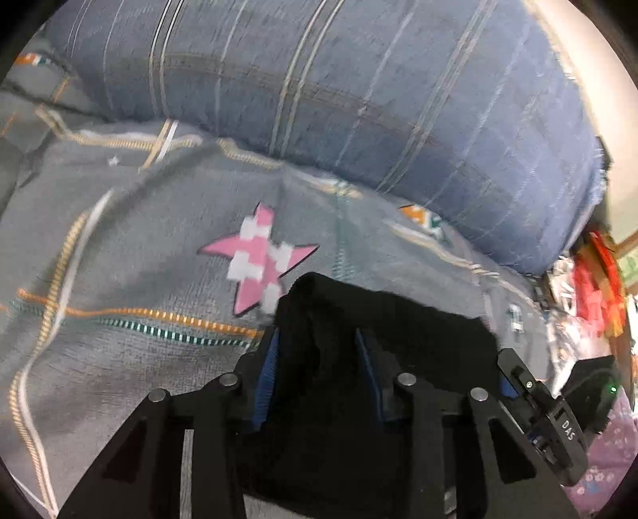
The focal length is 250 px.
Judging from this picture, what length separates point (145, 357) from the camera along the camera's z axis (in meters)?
0.12

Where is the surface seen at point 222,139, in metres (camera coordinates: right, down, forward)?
(-0.106, -0.144, 0.234)

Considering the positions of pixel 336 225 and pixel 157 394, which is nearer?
pixel 157 394

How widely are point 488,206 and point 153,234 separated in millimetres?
439

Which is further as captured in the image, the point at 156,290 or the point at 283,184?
the point at 283,184

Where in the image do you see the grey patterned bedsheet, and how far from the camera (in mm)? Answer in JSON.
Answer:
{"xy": [120, 240], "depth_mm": 146}

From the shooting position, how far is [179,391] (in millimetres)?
118

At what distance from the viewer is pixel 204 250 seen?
0.18 meters

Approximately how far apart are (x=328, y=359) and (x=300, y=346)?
16mm

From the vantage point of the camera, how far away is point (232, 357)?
0.477 ft

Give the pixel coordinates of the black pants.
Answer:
(383,343)

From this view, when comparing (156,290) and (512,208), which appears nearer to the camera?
(156,290)

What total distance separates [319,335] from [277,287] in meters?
0.07

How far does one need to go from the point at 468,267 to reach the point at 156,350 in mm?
406

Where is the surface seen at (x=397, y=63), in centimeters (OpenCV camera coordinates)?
(8.4, -21.2, 17.9)

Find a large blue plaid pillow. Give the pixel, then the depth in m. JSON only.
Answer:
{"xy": [359, 100], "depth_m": 0.212}

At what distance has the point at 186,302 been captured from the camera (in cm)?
15.1

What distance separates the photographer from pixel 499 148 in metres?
0.24

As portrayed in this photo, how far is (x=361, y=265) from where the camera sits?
0.23m

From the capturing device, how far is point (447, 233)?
36.0 cm
